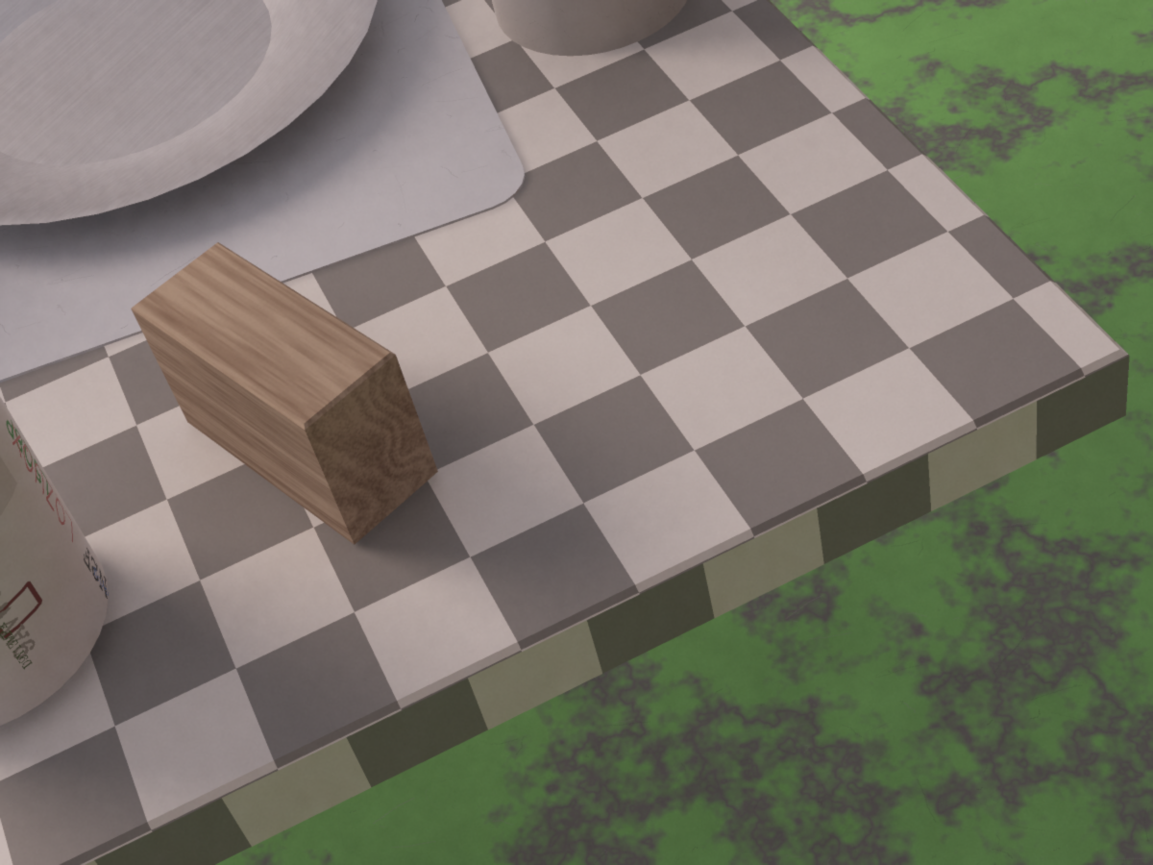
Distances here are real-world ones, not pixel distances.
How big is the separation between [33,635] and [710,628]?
84.2 cm

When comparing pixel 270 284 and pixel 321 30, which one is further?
pixel 321 30

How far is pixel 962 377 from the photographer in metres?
0.516

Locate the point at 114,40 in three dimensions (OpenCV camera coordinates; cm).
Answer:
(-17.2, -14.6, 69.3)

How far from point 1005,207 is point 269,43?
3.116ft

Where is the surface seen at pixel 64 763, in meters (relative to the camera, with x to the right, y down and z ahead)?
(-0.133, 0.086, 0.483)

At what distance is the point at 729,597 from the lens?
0.507 metres

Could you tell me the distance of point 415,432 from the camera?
1.677 ft

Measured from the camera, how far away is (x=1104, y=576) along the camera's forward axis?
1252mm

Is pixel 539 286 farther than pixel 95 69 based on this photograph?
No

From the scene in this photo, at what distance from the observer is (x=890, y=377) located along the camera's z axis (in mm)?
521

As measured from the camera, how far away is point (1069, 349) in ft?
1.692

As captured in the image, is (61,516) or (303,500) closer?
(61,516)

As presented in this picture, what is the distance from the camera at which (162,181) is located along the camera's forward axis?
0.614 metres

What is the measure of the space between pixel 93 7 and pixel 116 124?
3.10 inches

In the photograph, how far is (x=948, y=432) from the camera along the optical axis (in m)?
0.504

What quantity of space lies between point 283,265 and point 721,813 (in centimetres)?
68.5

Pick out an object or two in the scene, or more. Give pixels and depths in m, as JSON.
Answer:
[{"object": "block", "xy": [288, 390], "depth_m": 0.487}]
